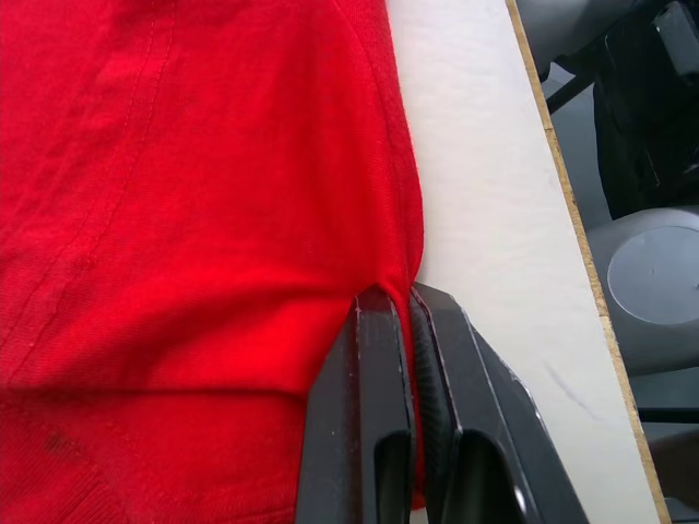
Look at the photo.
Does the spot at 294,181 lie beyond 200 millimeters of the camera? No
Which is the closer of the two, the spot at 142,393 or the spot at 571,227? The spot at 142,393
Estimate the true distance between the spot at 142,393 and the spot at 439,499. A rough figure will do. 60 millimeters
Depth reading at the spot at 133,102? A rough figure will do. 122 millimeters
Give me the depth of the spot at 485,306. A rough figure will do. 102 millimeters
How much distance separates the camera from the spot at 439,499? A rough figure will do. 66 millimeters
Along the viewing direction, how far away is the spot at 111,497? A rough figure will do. 79 millimeters
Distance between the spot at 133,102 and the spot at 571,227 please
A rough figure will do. 125 millimeters
